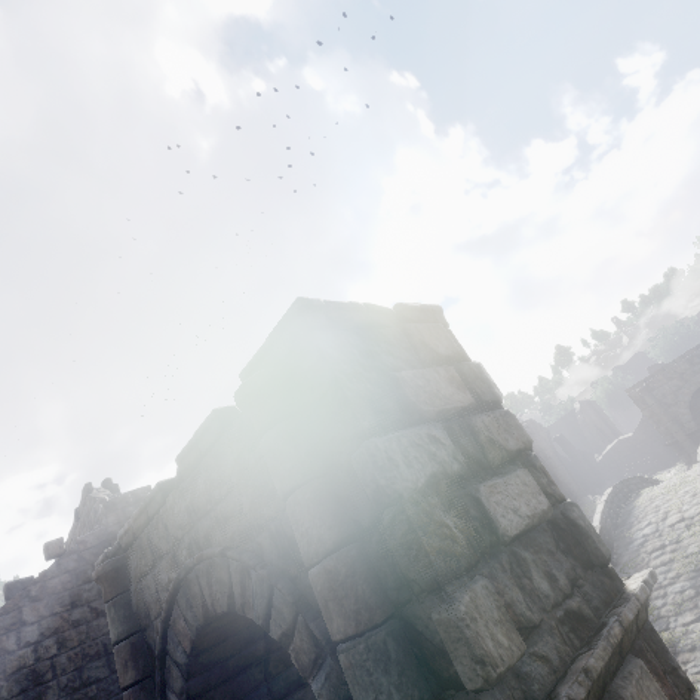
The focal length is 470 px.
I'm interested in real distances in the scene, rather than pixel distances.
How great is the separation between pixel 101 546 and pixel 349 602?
36.7ft

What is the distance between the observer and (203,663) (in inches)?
273

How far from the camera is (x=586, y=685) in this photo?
370cm

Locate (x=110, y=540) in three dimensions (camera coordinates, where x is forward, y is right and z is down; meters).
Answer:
(12.63, -6.19, 4.91)

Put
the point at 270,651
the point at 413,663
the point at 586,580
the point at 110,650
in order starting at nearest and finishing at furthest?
1. the point at 413,663
2. the point at 586,580
3. the point at 270,651
4. the point at 110,650

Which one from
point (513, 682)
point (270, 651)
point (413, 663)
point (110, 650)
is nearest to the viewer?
point (513, 682)

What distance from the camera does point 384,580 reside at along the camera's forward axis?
4.17 metres

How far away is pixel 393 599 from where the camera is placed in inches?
162

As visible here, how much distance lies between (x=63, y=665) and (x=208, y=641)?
271 inches

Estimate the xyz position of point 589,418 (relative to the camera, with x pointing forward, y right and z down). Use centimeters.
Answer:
(4939, 2447, 703)

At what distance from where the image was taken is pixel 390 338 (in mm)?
5420

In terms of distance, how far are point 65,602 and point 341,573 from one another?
10.9m

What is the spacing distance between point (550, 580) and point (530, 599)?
16.9 inches

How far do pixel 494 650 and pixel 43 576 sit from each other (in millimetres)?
12155

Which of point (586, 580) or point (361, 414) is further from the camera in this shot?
point (586, 580)

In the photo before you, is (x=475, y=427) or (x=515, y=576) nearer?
(x=515, y=576)

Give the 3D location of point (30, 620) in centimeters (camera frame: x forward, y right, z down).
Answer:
(1127, -728, 615)

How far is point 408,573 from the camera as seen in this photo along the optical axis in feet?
13.1

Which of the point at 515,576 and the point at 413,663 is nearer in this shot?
the point at 413,663

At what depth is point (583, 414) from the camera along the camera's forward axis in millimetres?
49223

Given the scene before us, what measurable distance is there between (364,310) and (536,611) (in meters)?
3.20

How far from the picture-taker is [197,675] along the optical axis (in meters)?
6.92

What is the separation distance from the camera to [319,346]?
4.62 meters
